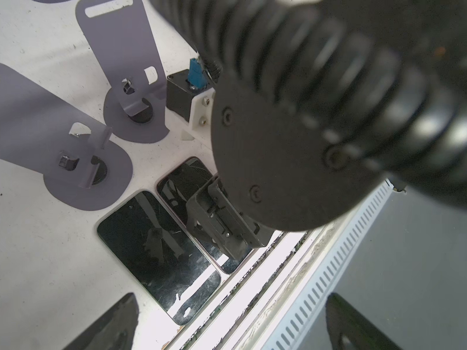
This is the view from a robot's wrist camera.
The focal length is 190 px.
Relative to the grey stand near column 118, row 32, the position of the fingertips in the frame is lower.
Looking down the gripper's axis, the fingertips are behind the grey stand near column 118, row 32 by 0.148 m.
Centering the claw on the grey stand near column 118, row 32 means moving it 0.092 m to the left and 0.124 m up.
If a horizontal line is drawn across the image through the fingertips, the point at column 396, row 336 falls below it.
